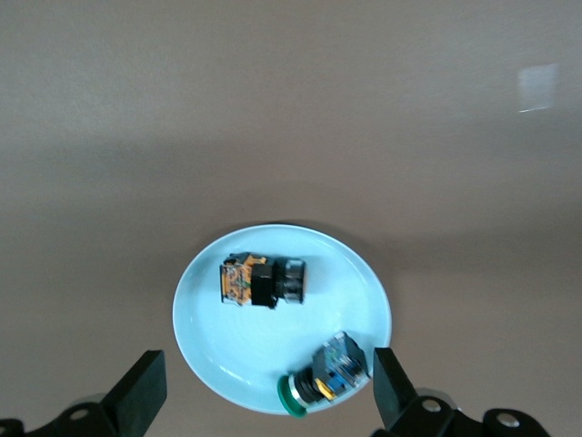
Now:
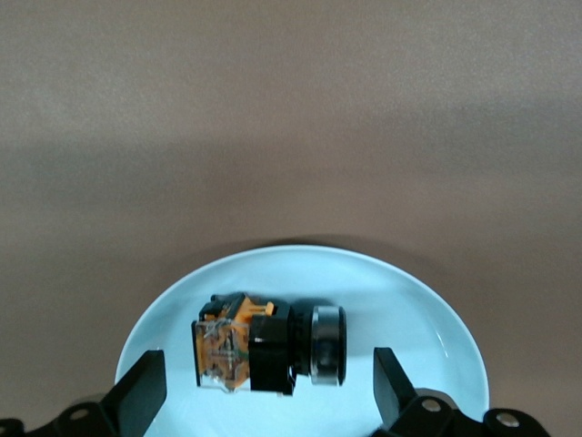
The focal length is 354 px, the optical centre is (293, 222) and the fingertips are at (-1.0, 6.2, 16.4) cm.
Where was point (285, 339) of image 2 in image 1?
[271, 277]
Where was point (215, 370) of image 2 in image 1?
[231, 293]
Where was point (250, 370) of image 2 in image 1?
[251, 294]
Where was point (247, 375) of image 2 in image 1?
[249, 296]
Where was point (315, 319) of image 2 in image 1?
[288, 267]
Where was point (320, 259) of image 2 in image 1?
[294, 234]
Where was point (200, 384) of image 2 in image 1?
[223, 301]
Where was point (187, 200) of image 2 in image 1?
[216, 197]
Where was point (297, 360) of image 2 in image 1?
[277, 289]
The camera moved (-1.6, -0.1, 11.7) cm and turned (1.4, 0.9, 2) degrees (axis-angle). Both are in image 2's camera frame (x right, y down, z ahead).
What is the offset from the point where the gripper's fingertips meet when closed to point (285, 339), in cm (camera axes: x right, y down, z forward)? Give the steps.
In image 1: (271, 277)
Lens distortion: small
Without the rotation = (271, 277) rotated by (-1.4, -0.9, -2) degrees = (267, 287)
Parallax in y = 287 − 339 = -52 px
Pixels from centre = 287 − 222 = 65 px
Depth = (focal length × move down − pixels from centre × move ahead) ÷ parallax = (354 × (-0.1) − 65 × 11.7) ÷ (-52) = (-35.4 − 760.5) ÷ (-52) = -795.9 ÷ (-52) = 15.3 cm
Right of the camera = (x − centre x) × depth ÷ focal length = (285 − 293) × 15.3 ÷ 354 = -0.3 cm
Down from the camera = (y − centre y) × depth ÷ focal length = (339 − 222) × 15.3 ÷ 354 = 5.1 cm
Offset = (right, down, depth) − fingertips = (-0.3, 5.1, 15.3) − (-1.0, 6.2, 16.4) = (0.7, -1.1, -1.1) cm
Between the fingers? maybe
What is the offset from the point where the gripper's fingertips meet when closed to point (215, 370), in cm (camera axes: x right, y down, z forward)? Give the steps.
In image 1: (231, 293)
Lens distortion: small
Without the rotation = (231, 293) rotated by (-1.4, -0.9, -2) degrees = (228, 304)
Parallax in y = 304 − 370 = -66 px
Pixels from centre = 304 − 222 = 82 px
Depth = (focal length × move down − pixels from centre × move ahead) ÷ parallax = (354 × (-0.1) − 82 × 11.7) ÷ (-66) = (-35.4 − 959.4) ÷ (-66) = -994.8 ÷ (-66) = 15.1 cm
Right of the camera = (x − centre x) × depth ÷ focal length = (215 − 293) × 15.1 ÷ 354 = -3.3 cm
Down from the camera = (y − centre y) × depth ÷ focal length = (370 − 222) × 15.1 ÷ 354 = 6.3 cm
Offset = (right, down, depth) − fingertips = (-3.3, 6.3, 15.1) − (-1.0, 6.2, 16.4) = (-2.3, 0.1, -1.3) cm
Between the fingers? maybe
